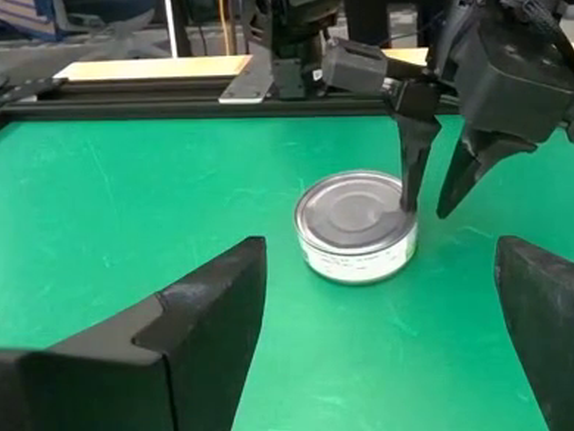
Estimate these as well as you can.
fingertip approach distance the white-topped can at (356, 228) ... 18.8 centimeters
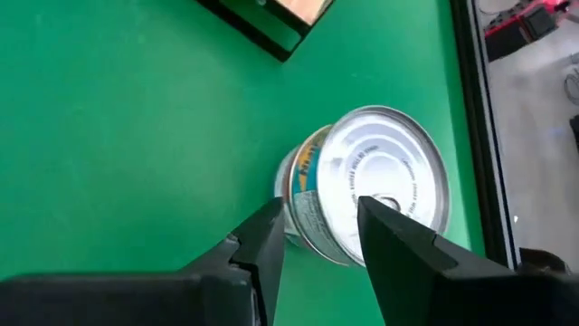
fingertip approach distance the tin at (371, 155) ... 4.4 centimeters
